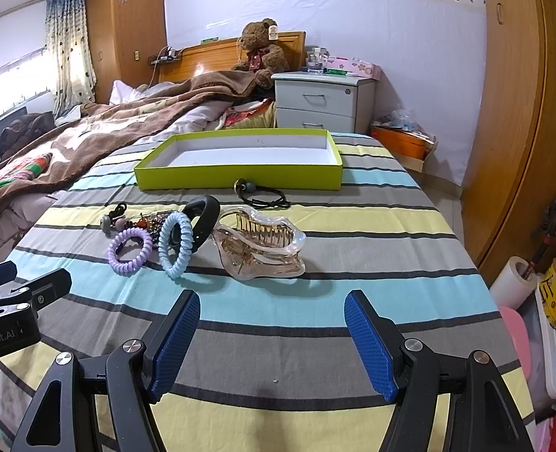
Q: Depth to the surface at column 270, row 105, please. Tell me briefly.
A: Its depth is about 45.7 inches.
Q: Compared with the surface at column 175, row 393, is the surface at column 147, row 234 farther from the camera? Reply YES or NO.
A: YES
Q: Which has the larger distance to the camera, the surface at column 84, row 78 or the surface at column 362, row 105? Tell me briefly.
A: The surface at column 84, row 78 is more distant.
